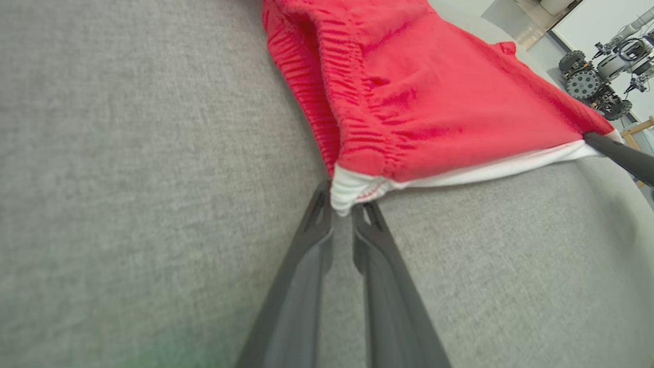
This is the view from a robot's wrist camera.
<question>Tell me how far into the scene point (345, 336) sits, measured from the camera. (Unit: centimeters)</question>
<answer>8.9 cm.</answer>
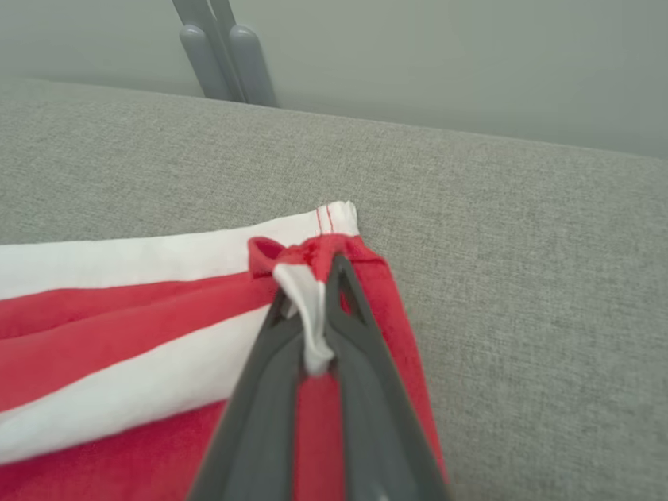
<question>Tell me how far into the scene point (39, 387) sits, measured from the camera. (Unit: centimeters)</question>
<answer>13.5 cm.</answer>
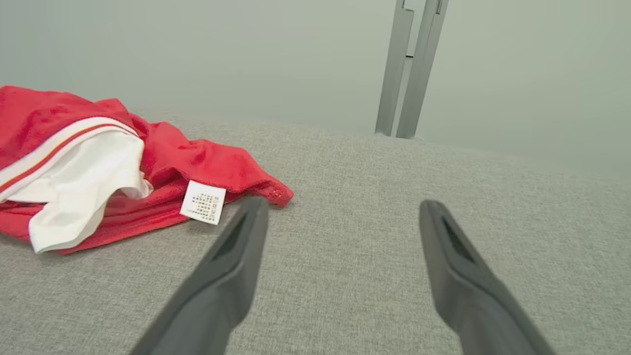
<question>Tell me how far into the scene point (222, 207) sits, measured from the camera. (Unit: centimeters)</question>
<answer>29.5 cm.</answer>
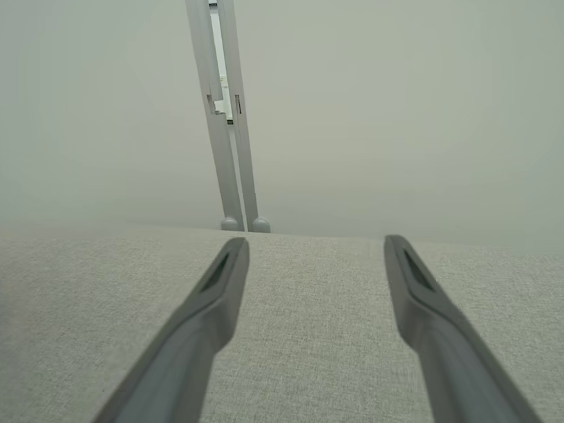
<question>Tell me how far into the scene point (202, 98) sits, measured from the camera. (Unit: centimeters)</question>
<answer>67.8 cm.</answer>
